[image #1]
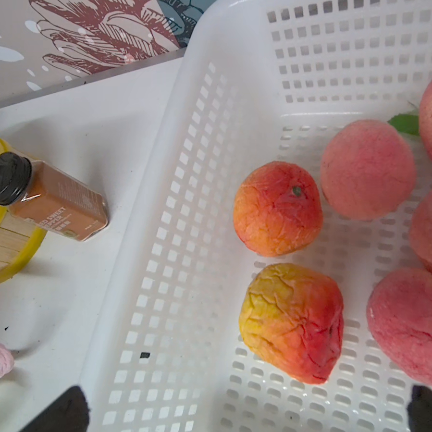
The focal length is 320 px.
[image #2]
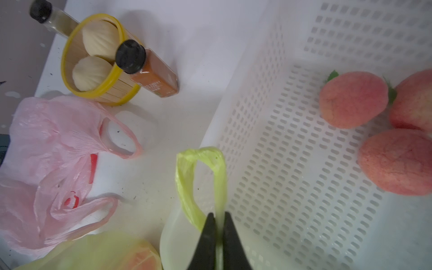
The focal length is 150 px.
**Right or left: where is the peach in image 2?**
right

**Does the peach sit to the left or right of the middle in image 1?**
right

